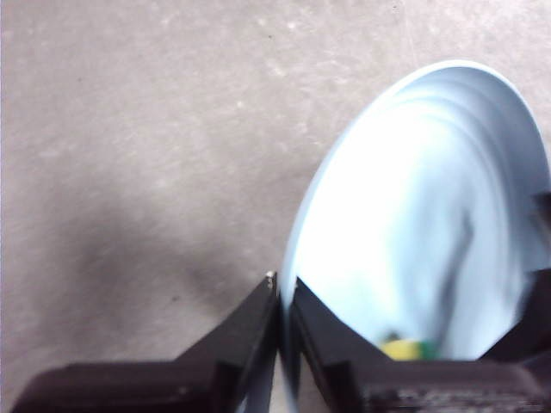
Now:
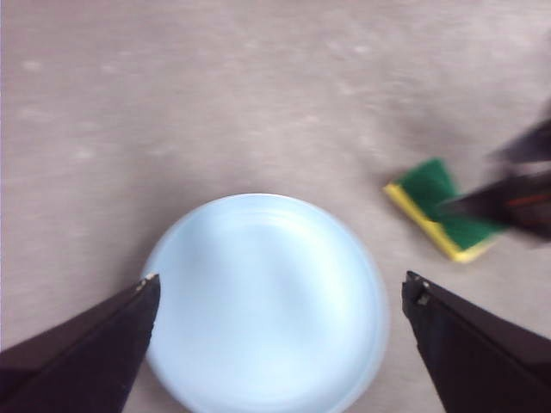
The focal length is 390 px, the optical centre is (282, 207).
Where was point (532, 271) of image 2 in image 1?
hidden
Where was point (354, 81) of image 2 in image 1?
[285, 61]
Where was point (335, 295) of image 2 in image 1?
hidden
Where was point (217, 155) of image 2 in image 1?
[128, 152]
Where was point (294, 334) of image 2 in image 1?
hidden
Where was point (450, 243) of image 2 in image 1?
hidden
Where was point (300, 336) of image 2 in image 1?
hidden
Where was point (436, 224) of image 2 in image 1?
hidden
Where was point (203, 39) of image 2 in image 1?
[107, 15]
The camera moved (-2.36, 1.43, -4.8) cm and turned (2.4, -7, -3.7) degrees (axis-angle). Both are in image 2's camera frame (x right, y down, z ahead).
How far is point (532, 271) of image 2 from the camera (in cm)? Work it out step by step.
Same point in image 1: hidden, so can't triangulate
Depth by eye ≈ 41.6 cm
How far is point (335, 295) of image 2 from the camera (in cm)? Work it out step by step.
Same point in image 1: hidden, so can't triangulate
Depth by eye ≈ 35.9 cm
